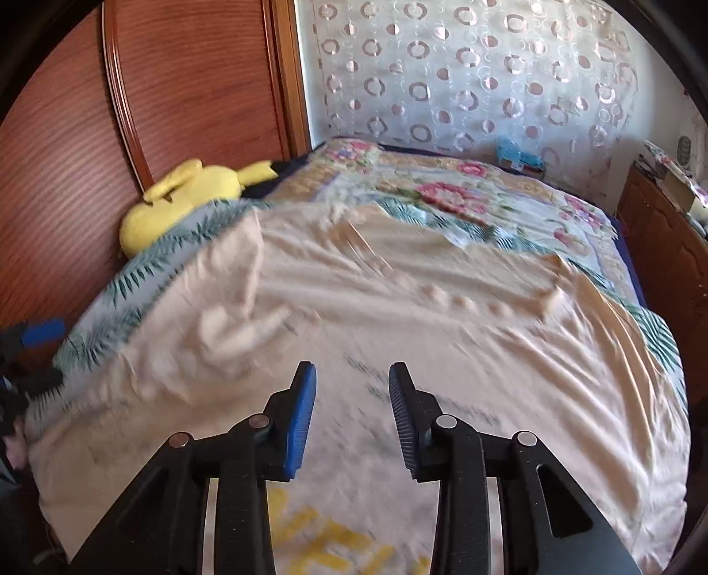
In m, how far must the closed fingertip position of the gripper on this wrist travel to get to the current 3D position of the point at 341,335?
0.029

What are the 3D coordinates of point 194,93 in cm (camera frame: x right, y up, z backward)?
(-50.2, 66.6, -57.4)

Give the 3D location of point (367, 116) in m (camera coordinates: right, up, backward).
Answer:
(0.111, 1.310, -1.606)

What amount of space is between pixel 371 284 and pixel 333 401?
0.260 feet

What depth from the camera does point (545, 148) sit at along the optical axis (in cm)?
118.8

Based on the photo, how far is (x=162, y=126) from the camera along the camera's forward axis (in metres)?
0.539

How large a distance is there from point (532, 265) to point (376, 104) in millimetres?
1884

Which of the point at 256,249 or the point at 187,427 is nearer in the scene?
the point at 187,427

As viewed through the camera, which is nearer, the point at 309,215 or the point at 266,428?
the point at 266,428

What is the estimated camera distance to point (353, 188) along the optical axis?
0.860m

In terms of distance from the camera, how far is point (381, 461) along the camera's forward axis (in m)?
0.105

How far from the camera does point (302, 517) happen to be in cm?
8.8

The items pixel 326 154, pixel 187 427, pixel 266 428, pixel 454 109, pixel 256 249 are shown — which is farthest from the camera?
pixel 454 109

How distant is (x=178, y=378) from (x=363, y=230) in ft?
0.555

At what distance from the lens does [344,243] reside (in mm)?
202

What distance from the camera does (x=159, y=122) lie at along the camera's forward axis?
0.520 meters

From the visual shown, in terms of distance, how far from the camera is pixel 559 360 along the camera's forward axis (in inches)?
4.89

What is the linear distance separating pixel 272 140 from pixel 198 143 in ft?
1.254

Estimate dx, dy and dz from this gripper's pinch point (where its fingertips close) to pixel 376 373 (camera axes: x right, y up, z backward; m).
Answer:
(0.012, 0.001, -0.005)

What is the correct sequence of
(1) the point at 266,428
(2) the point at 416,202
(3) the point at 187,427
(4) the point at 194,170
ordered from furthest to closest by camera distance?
(2) the point at 416,202 → (4) the point at 194,170 → (3) the point at 187,427 → (1) the point at 266,428

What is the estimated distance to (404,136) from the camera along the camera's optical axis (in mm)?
1608

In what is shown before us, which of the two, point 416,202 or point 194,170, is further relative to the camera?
point 416,202

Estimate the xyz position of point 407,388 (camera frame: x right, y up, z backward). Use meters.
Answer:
(0.020, -0.030, -0.092)

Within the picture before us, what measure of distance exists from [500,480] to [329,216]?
21.7 centimetres

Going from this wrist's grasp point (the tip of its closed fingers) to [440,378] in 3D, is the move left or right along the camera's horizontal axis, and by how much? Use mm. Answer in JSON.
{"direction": "right", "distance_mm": 43}

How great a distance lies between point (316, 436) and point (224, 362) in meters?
0.068

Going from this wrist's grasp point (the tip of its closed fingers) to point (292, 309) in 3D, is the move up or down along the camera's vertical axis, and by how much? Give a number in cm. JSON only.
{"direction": "up", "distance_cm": 3.2}
